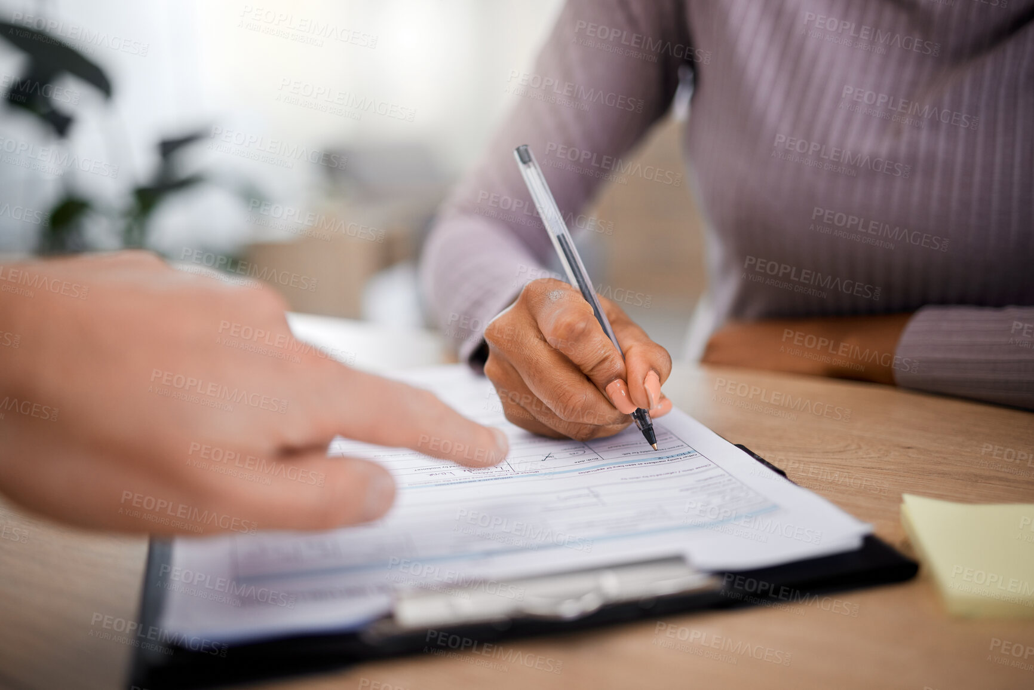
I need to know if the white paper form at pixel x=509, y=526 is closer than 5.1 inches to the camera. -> nope
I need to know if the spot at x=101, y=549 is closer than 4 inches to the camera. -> nope
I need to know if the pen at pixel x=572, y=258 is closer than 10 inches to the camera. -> nope
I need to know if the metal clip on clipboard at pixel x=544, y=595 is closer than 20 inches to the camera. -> yep
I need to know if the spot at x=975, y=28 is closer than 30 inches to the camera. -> yep
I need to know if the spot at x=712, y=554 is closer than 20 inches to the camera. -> yep
